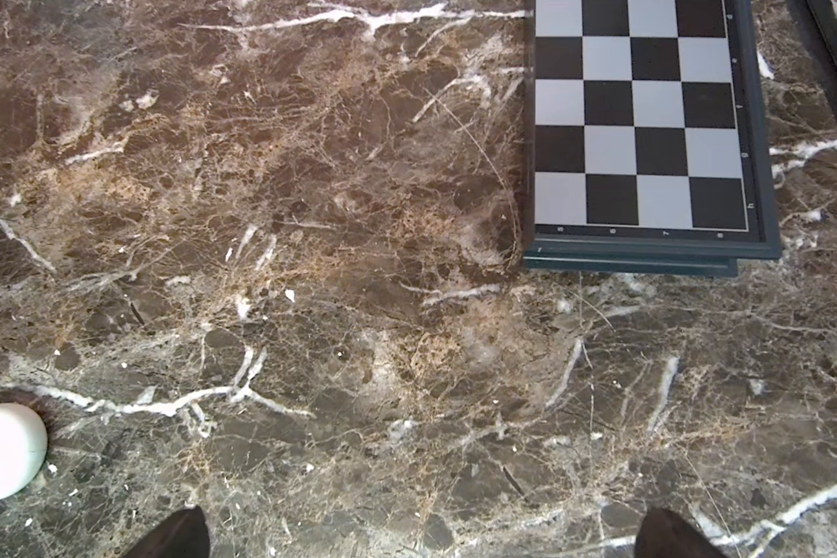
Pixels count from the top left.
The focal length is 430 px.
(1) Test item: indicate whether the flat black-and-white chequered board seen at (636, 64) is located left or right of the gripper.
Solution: Right
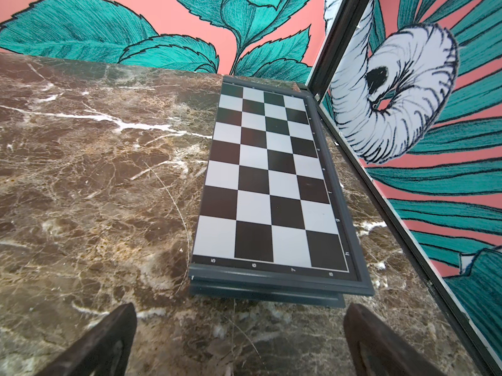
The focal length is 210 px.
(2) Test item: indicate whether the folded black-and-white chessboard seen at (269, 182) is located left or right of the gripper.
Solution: Right
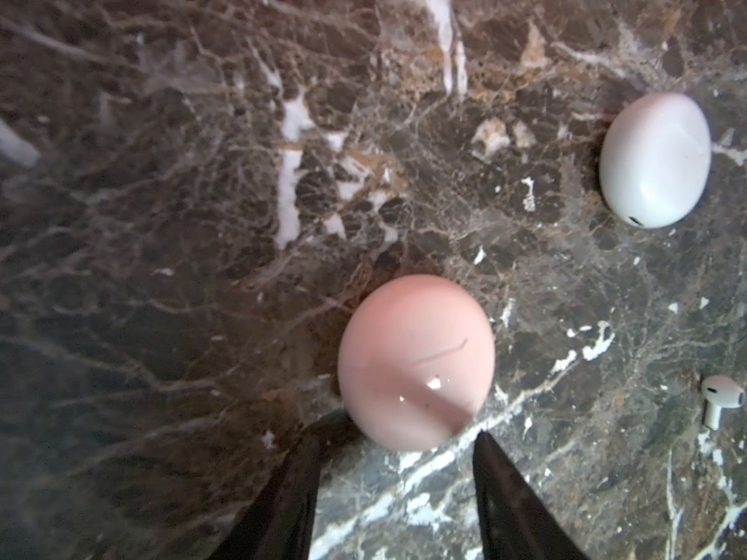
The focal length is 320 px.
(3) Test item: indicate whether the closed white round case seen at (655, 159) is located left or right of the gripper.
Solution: Right
